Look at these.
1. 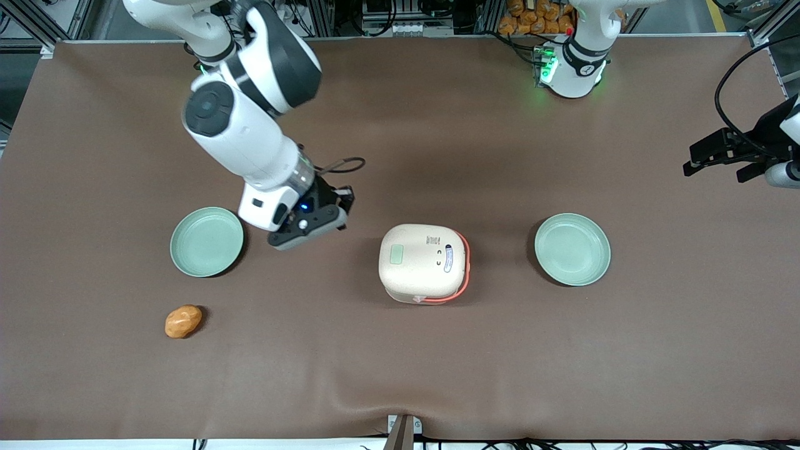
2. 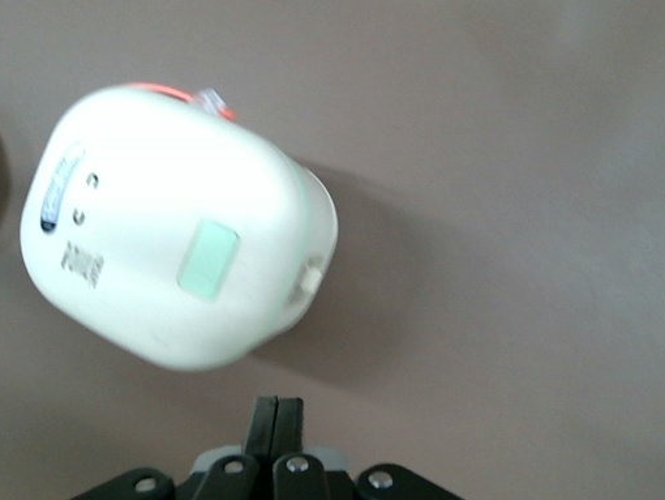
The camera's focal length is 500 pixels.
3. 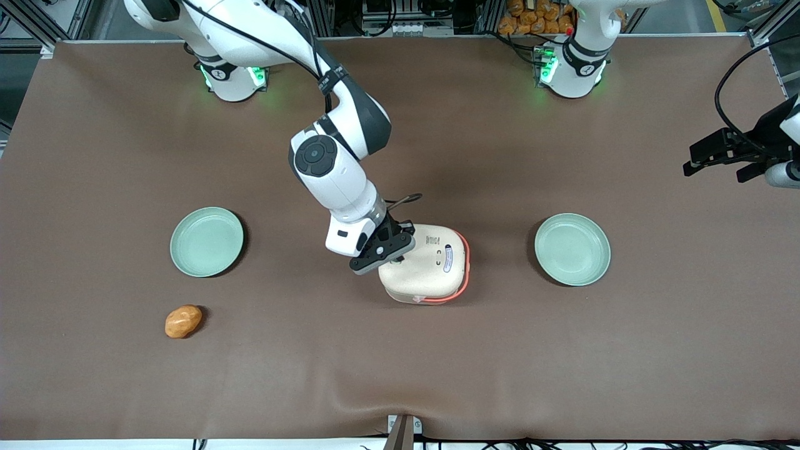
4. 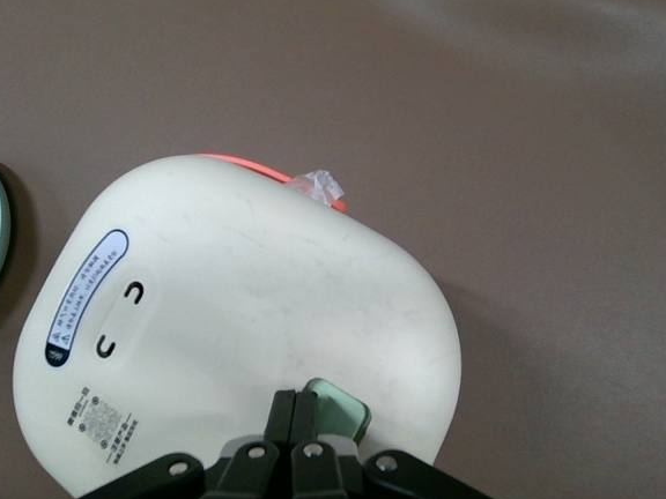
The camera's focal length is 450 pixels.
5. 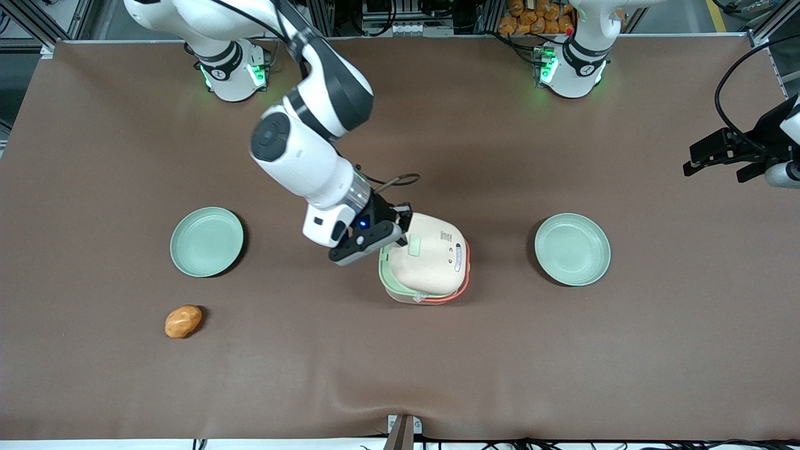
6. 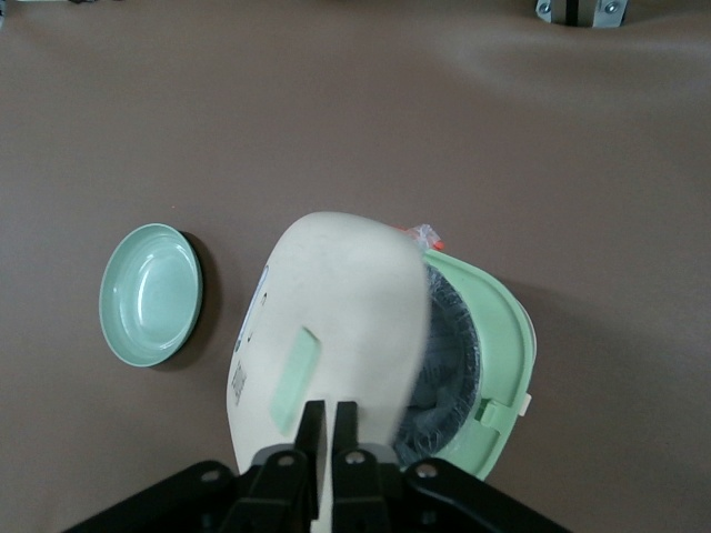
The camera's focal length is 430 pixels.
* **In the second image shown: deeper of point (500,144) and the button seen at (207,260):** point (500,144)
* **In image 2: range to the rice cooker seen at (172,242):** 0.296 metres
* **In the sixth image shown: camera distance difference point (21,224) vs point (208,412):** 0.231 metres
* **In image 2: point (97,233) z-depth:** 0.305 metres
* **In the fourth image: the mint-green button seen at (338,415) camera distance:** 0.153 metres
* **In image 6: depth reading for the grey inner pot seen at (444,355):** 0.242 metres
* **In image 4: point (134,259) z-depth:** 0.177 metres
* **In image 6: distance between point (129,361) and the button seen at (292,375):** 0.483 metres
